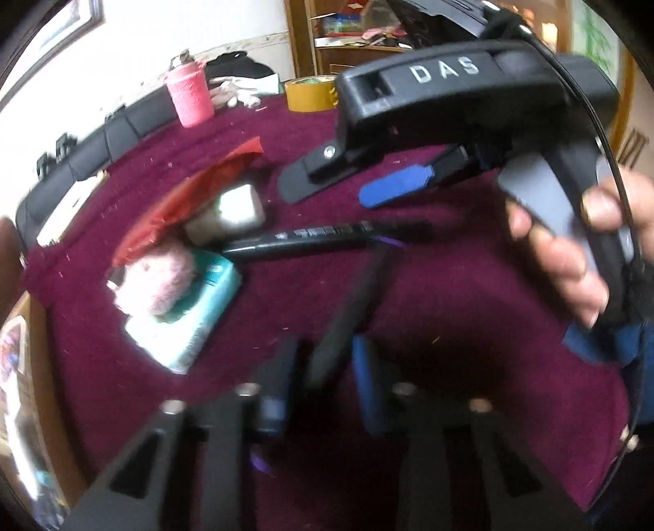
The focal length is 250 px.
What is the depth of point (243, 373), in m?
0.12
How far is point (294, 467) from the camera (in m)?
0.09
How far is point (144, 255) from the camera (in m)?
0.12
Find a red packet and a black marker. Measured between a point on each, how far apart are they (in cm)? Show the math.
Red packet: pixel (198, 188), depth ≈ 14.6 cm
Black marker: pixel (332, 237), depth ≈ 16.0 cm
Difference across the image ≈ 9.5 cm
Depth difference = 16.0 - 14.6 = 1.4 cm
Straight-line distance = √(difference across the image² + depth difference²) = √(9.5² + 1.4²) = 9.6 cm
